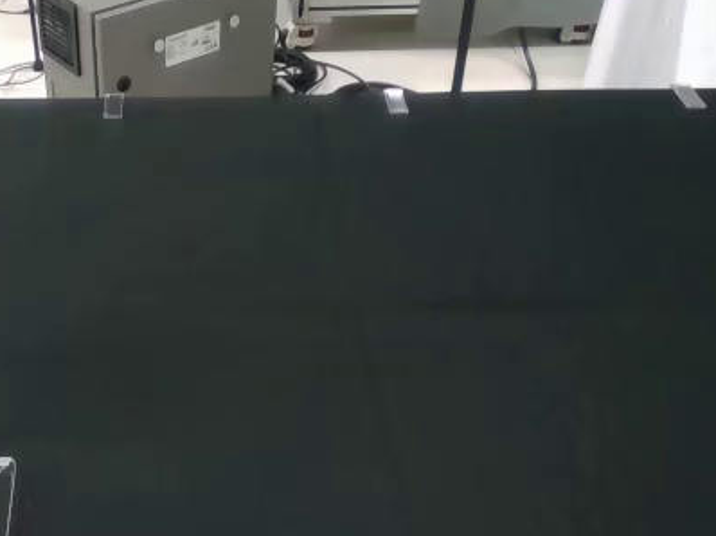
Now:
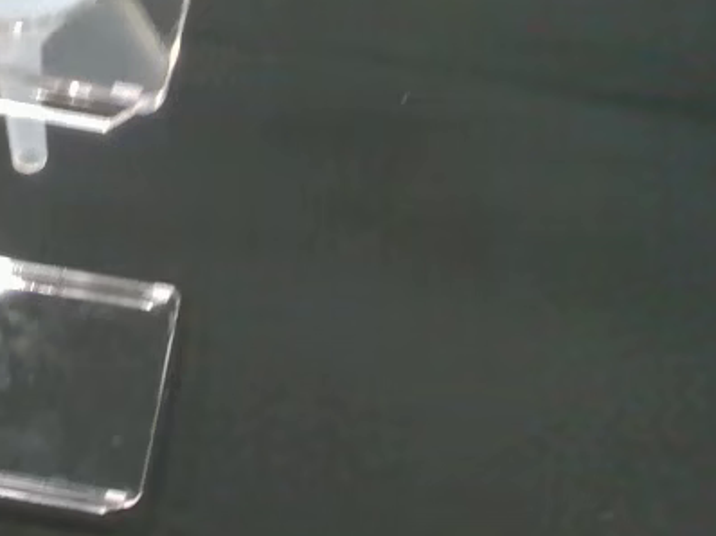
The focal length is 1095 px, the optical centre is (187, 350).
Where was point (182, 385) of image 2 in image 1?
[24, 513]
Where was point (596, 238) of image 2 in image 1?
[277, 389]
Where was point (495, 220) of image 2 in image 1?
[214, 389]
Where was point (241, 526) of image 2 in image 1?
out of view
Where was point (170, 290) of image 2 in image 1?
[9, 460]
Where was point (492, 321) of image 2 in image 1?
[216, 445]
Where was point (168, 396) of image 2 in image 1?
[15, 520]
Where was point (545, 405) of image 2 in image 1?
[252, 486]
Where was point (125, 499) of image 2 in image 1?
out of view
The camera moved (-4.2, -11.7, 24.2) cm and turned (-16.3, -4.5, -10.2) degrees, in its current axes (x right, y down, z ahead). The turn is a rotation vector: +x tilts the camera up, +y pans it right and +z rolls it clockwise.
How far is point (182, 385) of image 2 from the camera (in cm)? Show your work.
Match in image 1: (24, 513)
Lens distortion: small
Without the rotation = (24, 513) rotated by (16.3, 4.5, 10.2) degrees = (113, 177)
Shift in y = 177 − 385 = -208 px
Pixels from centre = 177 − 350 = -173 px
Depth = (focal length × move down − pixels from centre × move ahead) / shift = (1095 × (-11.7) − (-173) × 24.2) / (-208) = (-12811.5 − (-4186.6)) / (-208) = -8624.9 / (-208) = 41.5 cm
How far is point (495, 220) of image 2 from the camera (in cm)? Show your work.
Match in image 1: (214, 389)
Lens distortion: small
Without the rotation = (214, 389) rotated by (16.3, 4.5, 10.2) degrees = (324, 85)
Shift in x = 324 − 495 = -171 px
Pixels from centre = 324 − 187 = 137 px
Depth = (focal length × move right − pixels from centre × move ahead) / shift = (1095 × (-4.2) − 137 × 24.2) / (-171) = (-4599 − 3315.4) / (-171) = -7914.4 / (-171) = 46.3 cm
